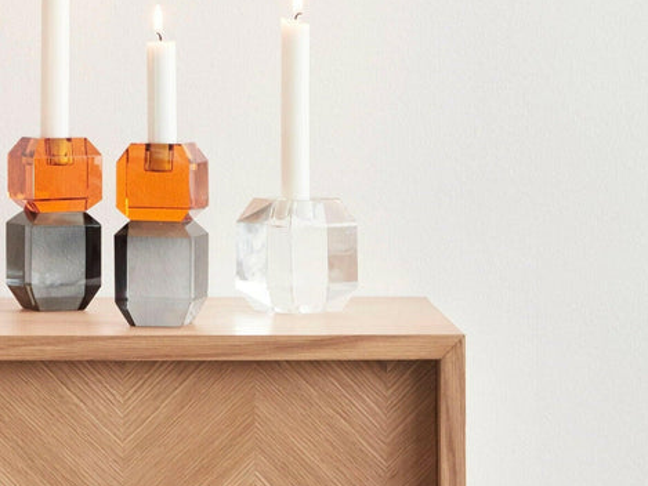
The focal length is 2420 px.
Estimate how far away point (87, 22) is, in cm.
204.6
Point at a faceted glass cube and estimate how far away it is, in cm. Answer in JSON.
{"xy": [297, 254], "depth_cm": 186.6}
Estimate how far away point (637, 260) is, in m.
2.063
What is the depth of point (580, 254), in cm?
206.3
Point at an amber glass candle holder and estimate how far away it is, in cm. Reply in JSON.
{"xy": [162, 235], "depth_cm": 185.0}
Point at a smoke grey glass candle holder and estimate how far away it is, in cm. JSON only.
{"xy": [54, 222], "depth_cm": 189.0}
